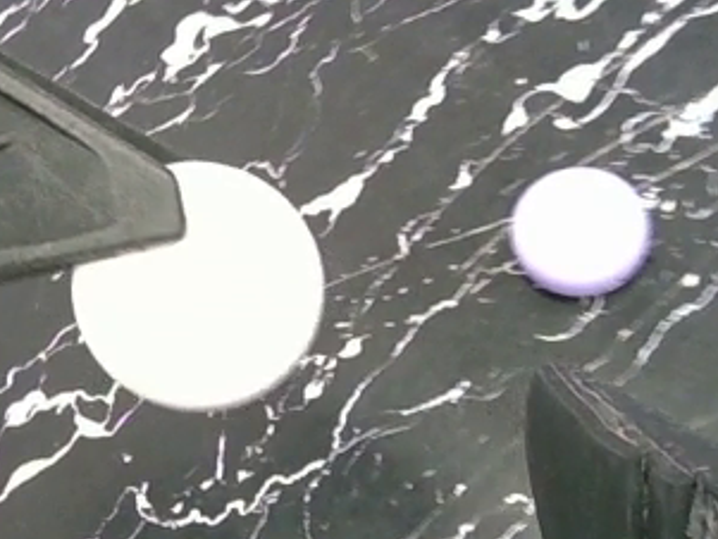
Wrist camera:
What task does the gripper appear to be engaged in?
Reaching for or handling tabletop items
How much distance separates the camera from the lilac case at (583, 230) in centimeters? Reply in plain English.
Looks like 34.2 centimeters.
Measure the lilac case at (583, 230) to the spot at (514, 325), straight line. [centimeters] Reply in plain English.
Somewhere around 4.4 centimeters.
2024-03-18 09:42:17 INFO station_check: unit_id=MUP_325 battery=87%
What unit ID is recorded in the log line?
The recorded unit ID is MUP_325.
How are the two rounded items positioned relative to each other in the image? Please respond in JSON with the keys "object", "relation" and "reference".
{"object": "small lilac-tinged round item", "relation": "to the right of", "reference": "large white round item"}
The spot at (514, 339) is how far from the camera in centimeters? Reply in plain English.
I'd estimate 35.4 centimeters.
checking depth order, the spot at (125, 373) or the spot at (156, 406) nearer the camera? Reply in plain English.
The spot at (125, 373) is the nearer one.
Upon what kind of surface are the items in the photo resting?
The items are resting on a dark, marble-patterned surface with white veins.
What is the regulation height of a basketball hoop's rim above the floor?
10 feet (about 3.05 metres)
